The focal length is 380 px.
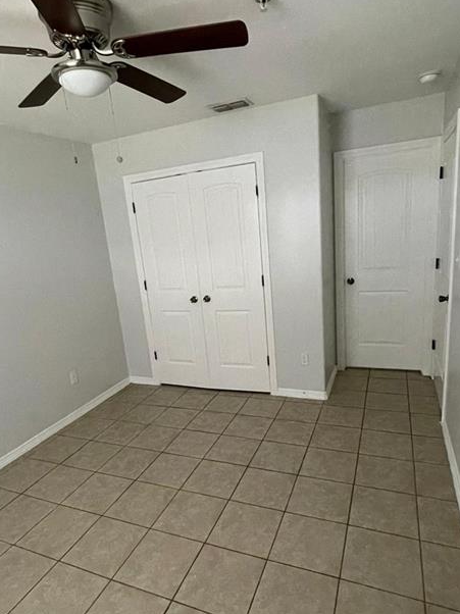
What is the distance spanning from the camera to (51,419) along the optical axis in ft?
10.4

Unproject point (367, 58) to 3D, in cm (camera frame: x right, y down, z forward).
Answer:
(80, -144, 233)

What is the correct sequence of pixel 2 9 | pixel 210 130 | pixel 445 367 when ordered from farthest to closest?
1. pixel 210 130
2. pixel 445 367
3. pixel 2 9

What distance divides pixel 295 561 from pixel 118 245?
3132 millimetres

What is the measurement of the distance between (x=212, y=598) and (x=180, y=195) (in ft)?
9.78

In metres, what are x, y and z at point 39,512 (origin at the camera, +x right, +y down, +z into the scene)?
(-1.17, 1.26, 2.21)

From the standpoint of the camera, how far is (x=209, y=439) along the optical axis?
2.88 meters

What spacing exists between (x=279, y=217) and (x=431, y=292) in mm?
1597

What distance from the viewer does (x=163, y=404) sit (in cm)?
357

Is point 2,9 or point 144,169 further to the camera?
point 144,169

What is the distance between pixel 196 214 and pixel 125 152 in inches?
35.9

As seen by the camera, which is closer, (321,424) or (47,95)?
(47,95)

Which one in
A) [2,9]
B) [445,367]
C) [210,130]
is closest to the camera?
[2,9]

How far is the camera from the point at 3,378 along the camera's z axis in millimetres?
2762

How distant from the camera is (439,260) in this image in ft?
10.6

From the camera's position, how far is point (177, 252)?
3590 mm

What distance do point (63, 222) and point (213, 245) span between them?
134cm

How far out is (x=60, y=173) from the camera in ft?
11.0

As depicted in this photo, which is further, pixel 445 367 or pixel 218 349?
pixel 218 349

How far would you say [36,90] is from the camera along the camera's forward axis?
1732mm

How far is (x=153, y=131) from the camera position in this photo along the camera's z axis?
3431 mm

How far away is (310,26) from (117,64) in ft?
3.05

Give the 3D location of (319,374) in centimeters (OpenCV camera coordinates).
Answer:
(79, 61, 332)
